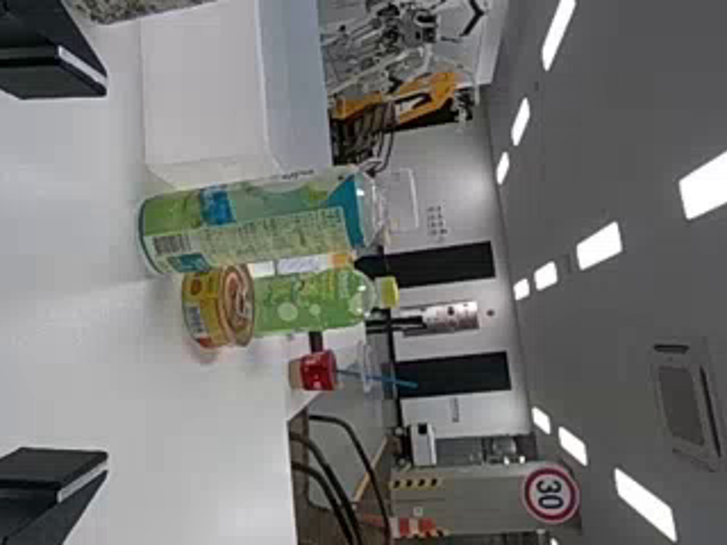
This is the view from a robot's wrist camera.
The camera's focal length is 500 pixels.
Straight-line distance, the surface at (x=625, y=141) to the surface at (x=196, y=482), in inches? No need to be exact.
approximately 182 inches
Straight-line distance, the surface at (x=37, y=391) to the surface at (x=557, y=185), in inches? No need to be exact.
approximately 268 inches
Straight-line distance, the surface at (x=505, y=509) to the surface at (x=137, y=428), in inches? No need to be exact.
approximately 324 inches
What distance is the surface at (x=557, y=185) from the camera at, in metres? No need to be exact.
approximately 6.43 metres
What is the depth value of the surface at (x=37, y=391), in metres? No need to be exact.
approximately 0.31 metres
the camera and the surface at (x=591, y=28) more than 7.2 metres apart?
no
